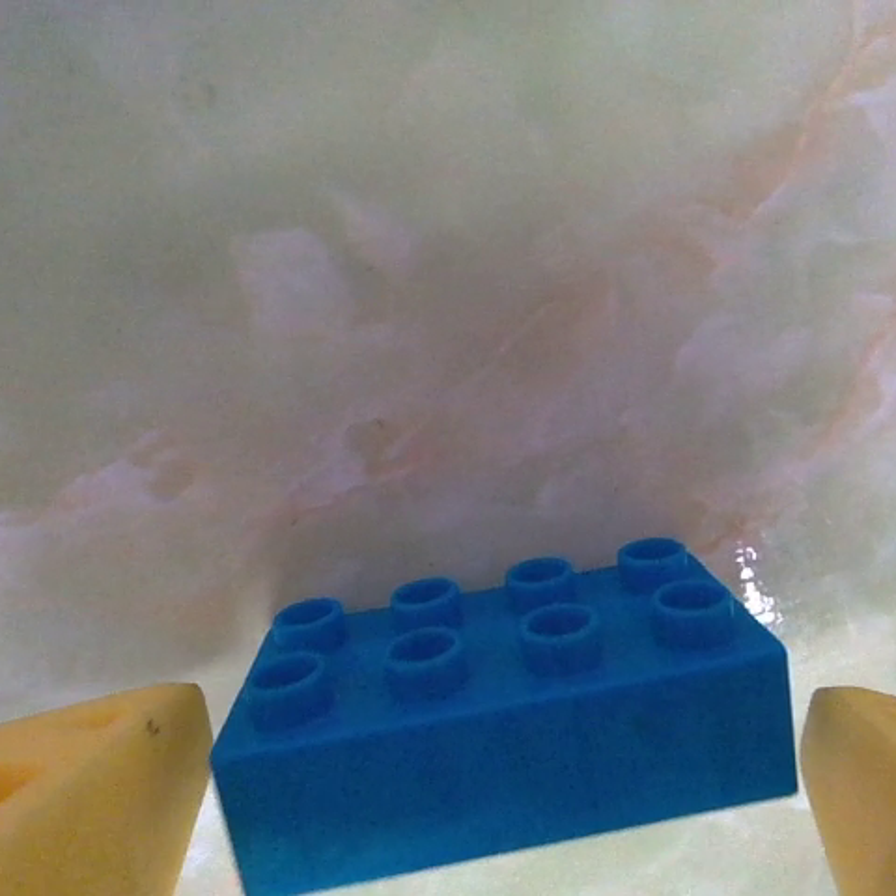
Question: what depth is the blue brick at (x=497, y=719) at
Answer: 0.078 metres

